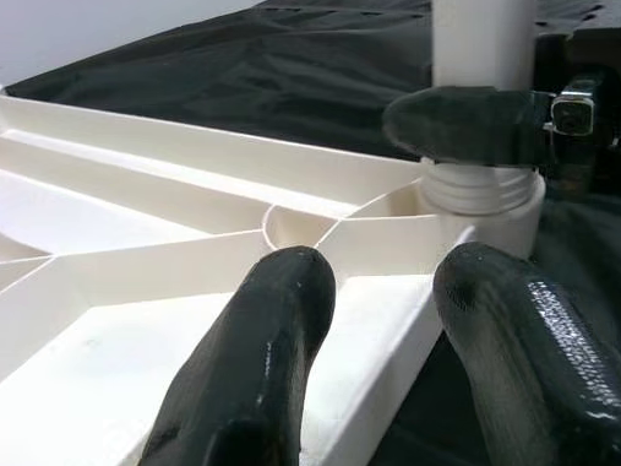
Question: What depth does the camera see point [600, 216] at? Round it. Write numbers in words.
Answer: Twenty-two centimetres.

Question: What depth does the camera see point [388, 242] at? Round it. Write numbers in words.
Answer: Twenty centimetres.

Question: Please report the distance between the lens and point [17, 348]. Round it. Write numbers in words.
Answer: Twenty centimetres.

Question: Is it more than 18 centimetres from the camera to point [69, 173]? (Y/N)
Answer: Y.

